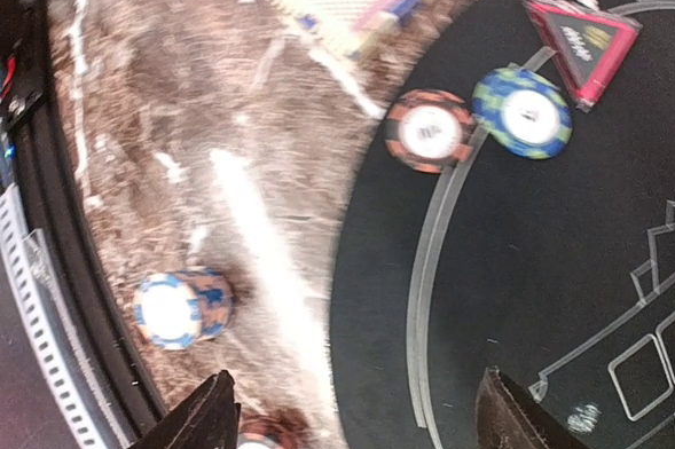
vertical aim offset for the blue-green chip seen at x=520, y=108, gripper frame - Up: 2.0 in.
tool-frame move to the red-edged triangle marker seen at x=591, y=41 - Right: 5.1 in, up: 3.5 in, forward: 5.4 in.
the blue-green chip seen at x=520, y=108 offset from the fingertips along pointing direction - 4.7 in.
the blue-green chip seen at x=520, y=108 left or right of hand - Right.
